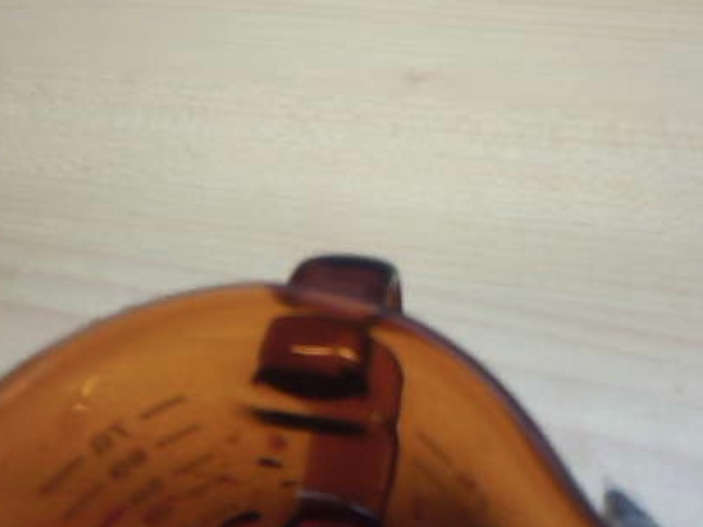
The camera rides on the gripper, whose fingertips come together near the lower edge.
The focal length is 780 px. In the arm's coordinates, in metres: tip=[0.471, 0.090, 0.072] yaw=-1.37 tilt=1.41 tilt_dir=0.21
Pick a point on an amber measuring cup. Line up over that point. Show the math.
Amber measuring cup: pixel (247, 448)
Spot straight below the gripper: (297, 505)
Gap right in the image ~ -0.004 m
Gap up in the image ~ 0.002 m
Image right, in the arm's axes = (cos(yaw), sin(yaw)) = (cos(-1.37), sin(-1.37)) = (0.199, -0.980)
Image up, in the arm's axes = (-sin(yaw), cos(yaw)) = (0.980, 0.199)
Move = gap right * image right + gap up * image up = -0.004 * (0.199, -0.980) + 0.002 * (0.980, 0.199) = (0.001, 0.004) m
Goal = tip + move = (0.471, 0.090) + (0.001, 0.004) = (0.472, 0.094) m
Length of the move = sqrt(0.001**2 + 0.004**2) = 0.004 m
Already lined up (within 0.02 m)? 0.004 < 0.02, so yes
